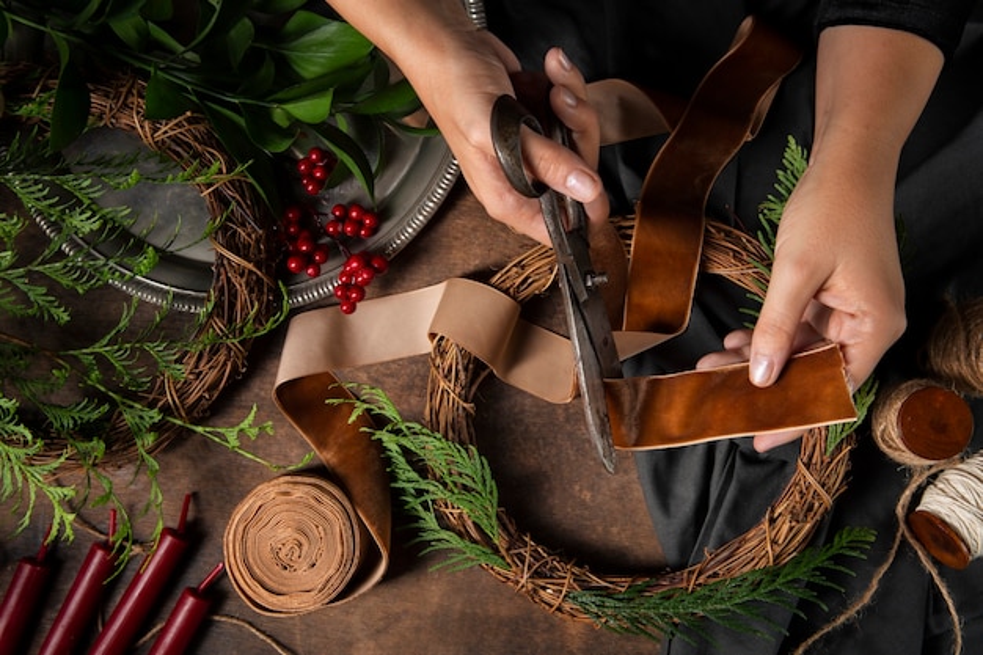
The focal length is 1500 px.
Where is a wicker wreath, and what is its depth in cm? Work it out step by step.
Location: (573, 575)
Endpoints: (429, 399), (825, 512)
Apparent size = √((825 - 429)² + (512 - 399)²) = 412 px
Real size ≈ 27.1 cm
Depth = focal length · real size / apparent size = 1500 · 27.1 / 412 = 98.7 cm
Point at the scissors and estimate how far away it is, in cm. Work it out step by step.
Location: (567, 263)
Endpoints: (511, 96), (611, 470)
Apparent size = √((611 - 511)² + (470 - 96)²) = 387 px
Real size ≈ 22.5 cm
Depth = focal length · real size / apparent size = 1500 · 22.5 / 387 = 87.2 cm
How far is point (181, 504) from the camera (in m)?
1.060
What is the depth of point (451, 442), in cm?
99.4
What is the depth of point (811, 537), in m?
0.974
